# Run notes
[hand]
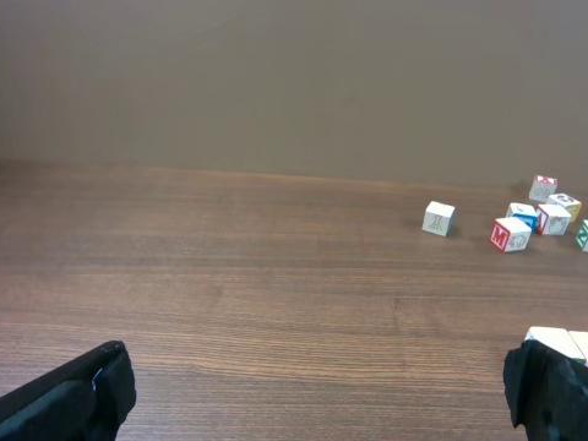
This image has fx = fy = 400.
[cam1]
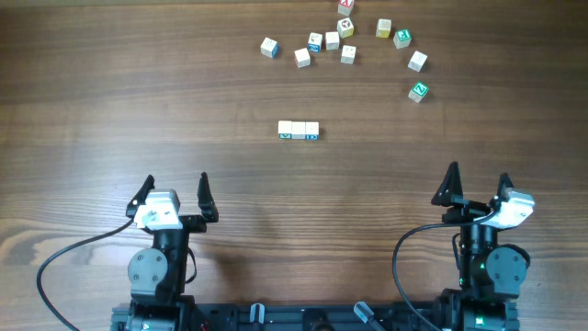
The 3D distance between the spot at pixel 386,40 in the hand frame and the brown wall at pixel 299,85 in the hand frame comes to 133 mm.
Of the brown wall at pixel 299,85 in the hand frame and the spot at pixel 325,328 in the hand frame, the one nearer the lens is the spot at pixel 325,328 in the hand frame.
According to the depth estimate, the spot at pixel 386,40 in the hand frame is 530 mm from the camera.
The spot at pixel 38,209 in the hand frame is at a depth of 524 mm.
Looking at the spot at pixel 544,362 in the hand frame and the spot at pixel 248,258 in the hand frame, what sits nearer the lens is the spot at pixel 544,362 in the hand frame.
